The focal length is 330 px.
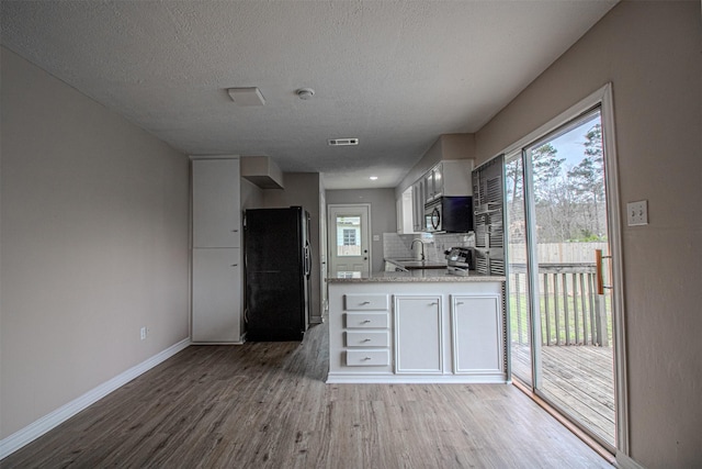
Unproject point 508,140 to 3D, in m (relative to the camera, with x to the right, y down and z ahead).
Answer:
(1.33, -0.80, 2.78)

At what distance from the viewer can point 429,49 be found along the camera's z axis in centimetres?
200

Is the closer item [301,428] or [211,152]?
[301,428]

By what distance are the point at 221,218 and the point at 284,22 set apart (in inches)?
114

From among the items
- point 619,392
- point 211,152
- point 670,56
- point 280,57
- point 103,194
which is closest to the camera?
point 670,56

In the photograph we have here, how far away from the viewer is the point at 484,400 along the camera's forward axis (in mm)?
2521

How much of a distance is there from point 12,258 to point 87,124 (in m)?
1.15

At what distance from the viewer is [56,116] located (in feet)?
7.39

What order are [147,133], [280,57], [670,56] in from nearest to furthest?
[670,56]
[280,57]
[147,133]

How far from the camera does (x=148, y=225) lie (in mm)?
3316

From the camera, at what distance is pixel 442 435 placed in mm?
2059

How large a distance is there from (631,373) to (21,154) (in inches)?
141

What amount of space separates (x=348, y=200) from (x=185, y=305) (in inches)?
146

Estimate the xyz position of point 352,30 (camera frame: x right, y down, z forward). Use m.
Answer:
(0.01, -1.12, 1.80)

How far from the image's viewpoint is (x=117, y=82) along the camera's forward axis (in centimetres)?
232

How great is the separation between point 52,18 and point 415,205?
13.4 ft

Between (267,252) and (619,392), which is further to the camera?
(267,252)

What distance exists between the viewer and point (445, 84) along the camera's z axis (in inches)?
95.3

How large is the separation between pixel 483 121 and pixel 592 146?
1318mm

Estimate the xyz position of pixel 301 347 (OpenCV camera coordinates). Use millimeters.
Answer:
(-596, 1350, 3939)

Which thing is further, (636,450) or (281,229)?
(281,229)

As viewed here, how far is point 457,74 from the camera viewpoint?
229cm

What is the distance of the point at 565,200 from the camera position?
225 cm
